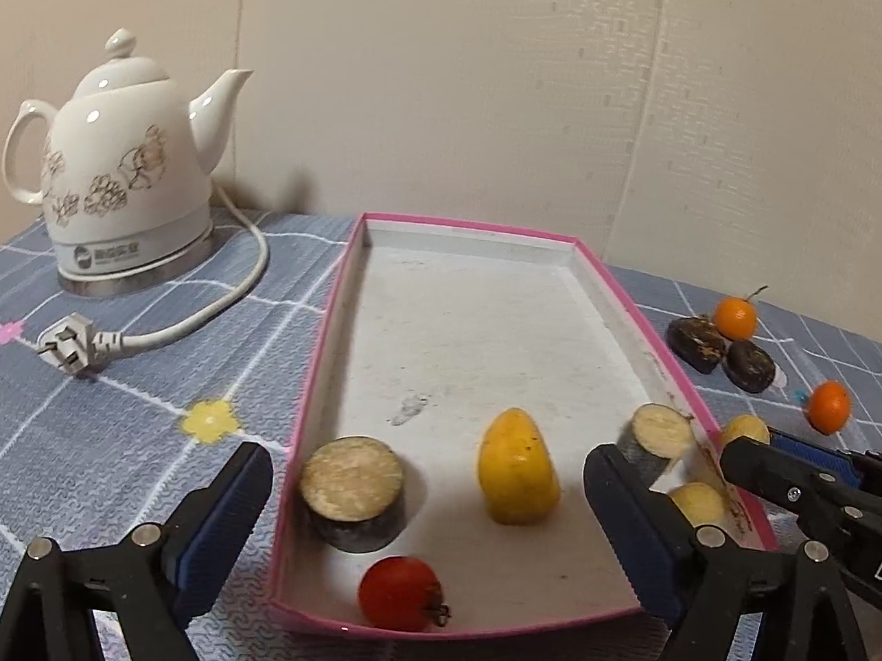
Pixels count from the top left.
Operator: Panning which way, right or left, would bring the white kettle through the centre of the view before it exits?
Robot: Left
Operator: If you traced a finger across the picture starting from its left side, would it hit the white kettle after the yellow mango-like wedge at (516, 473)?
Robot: No
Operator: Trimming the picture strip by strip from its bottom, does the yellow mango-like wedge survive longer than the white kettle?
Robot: No
